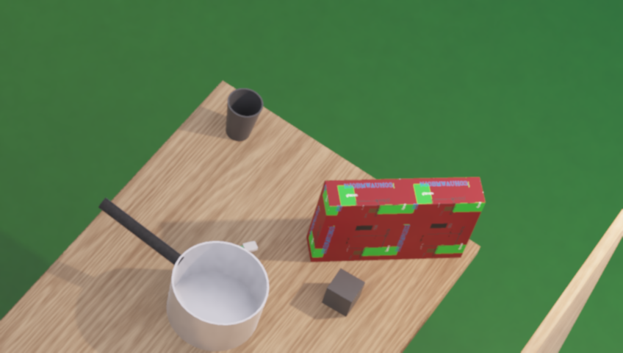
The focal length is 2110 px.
[INFO] camera depth of the pot at column 207, row 287: 3.74m.
[INFO] estimated depth of the cube at column 343, row 292: 3.73m.
[INFO] distance the cup at column 242, row 113 to the cube at column 343, row 292: 0.43m.
[INFO] farther one between point column 192, row 309 and point column 365, row 40: Point column 365, row 40.
[INFO] point column 379, row 177 observed depth: 4.71m.
[INFO] point column 454, row 236 depth from viewpoint: 3.82m.
[INFO] the cup at column 242, row 113 range from camera: 3.95m.
[INFO] estimated depth of point column 209, row 321: 3.70m.
